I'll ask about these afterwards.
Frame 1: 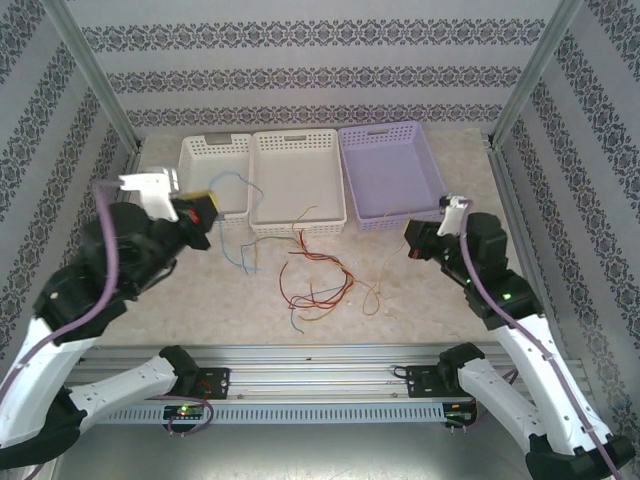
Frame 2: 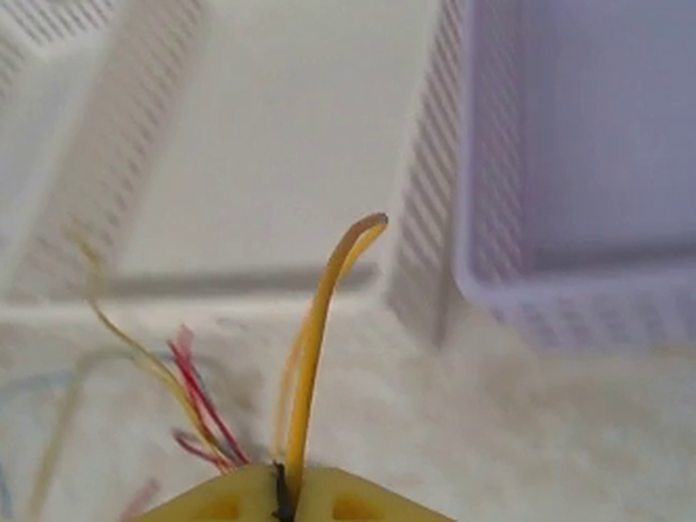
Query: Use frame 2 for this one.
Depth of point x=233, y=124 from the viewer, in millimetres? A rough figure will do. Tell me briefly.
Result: About 576mm.
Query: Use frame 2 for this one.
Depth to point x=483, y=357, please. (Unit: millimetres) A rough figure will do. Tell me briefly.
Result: 409mm from the camera.
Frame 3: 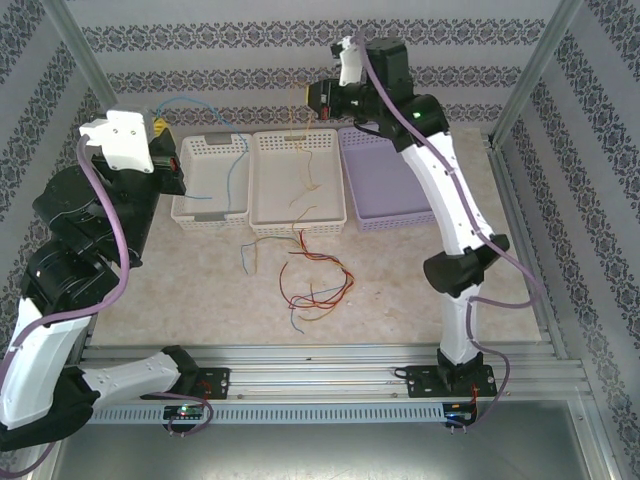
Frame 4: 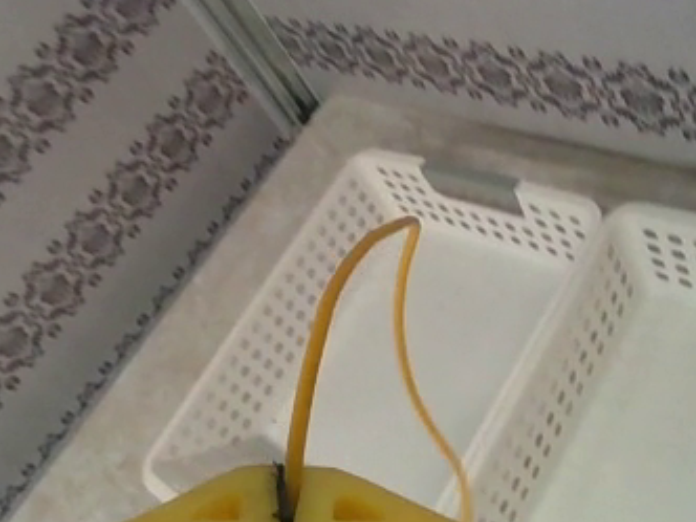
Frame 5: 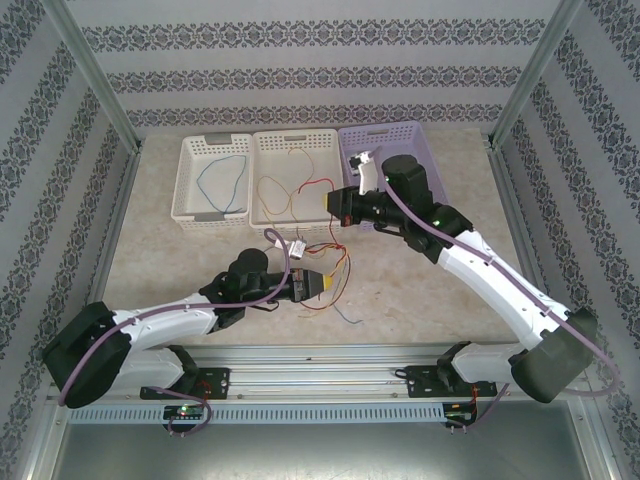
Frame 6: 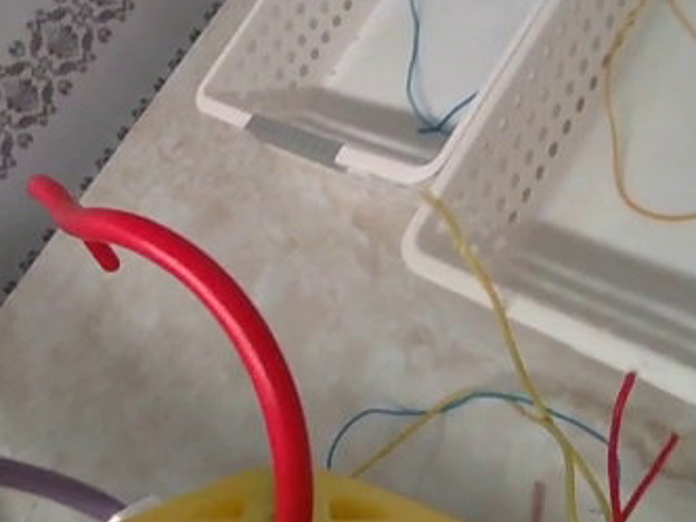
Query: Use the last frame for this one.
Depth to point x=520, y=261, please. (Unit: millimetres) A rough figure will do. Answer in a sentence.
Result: It's 447mm away.
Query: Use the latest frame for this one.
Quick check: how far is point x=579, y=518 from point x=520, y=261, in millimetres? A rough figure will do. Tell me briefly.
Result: roughly 133mm
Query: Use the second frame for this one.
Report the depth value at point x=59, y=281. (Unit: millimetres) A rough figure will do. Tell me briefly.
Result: About 507mm from the camera.
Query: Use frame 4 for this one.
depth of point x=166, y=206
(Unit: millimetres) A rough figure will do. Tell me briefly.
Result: Approximately 811mm.
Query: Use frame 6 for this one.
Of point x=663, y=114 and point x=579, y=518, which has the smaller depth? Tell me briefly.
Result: point x=579, y=518
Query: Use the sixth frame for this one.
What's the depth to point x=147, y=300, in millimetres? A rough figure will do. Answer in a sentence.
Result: That's 590mm.
